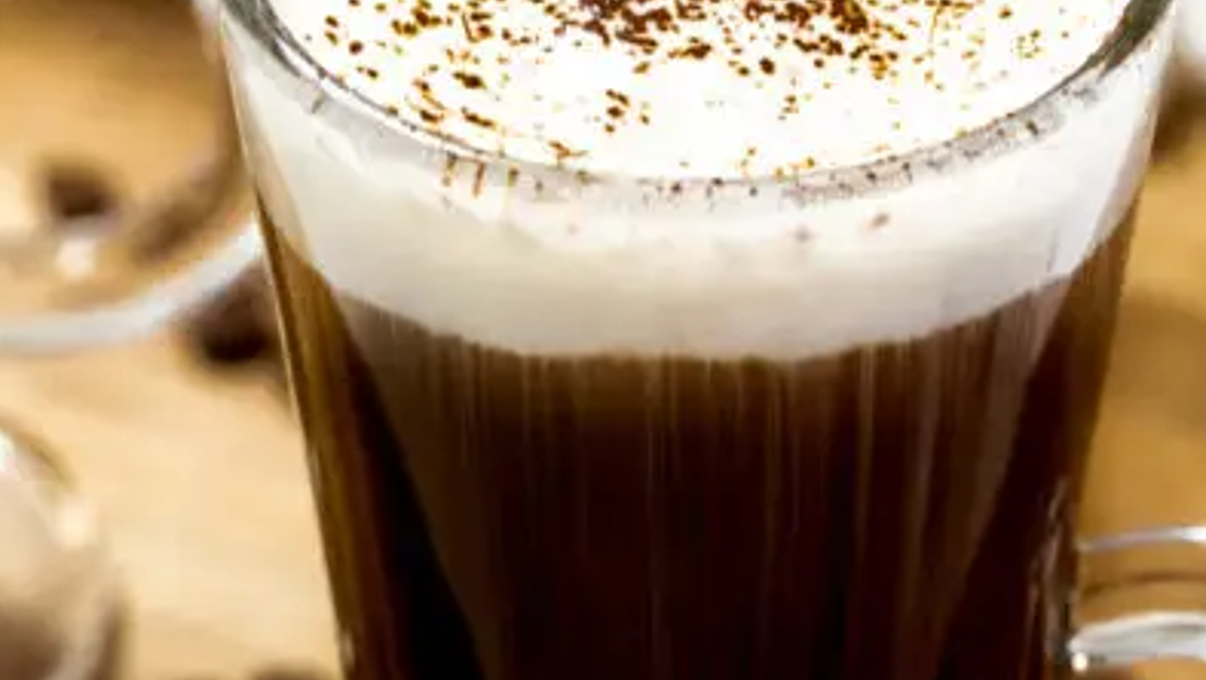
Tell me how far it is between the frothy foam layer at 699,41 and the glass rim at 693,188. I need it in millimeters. 28 millimeters.
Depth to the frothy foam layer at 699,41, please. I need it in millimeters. 512 millimeters.
